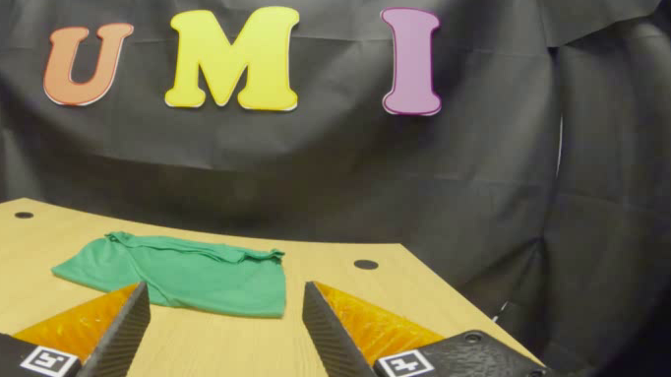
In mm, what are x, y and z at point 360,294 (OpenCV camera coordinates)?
(57, 215, 540)

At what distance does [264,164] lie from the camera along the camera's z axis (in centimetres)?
74.6

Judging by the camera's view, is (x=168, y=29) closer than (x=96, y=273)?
No

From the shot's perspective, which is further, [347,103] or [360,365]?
[347,103]

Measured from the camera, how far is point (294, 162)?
0.755m

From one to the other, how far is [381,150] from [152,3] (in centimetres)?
79.9

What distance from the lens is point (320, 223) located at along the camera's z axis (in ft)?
2.629

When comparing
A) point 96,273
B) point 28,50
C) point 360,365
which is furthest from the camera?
point 28,50

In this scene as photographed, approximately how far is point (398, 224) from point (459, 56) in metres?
0.519

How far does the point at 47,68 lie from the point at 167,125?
1.639ft

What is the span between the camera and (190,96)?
0.698 m

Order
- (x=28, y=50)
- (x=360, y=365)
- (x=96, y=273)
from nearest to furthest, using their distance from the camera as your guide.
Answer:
(x=360, y=365)
(x=96, y=273)
(x=28, y=50)

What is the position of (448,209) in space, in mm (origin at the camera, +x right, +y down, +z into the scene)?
(304, 68, 798)

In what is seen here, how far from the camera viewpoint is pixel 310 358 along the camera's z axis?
35.2cm

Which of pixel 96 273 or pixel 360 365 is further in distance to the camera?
pixel 96 273

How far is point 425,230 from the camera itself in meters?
0.810

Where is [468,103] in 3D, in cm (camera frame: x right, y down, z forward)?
(36.8, -22.7, 75.0)

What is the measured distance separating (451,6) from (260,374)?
98.2 centimetres

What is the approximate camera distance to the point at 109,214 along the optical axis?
71.8 centimetres

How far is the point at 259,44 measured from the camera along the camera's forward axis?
698 millimetres

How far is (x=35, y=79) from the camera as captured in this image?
1.860 ft

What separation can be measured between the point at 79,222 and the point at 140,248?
0.791 feet

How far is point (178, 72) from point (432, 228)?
816mm
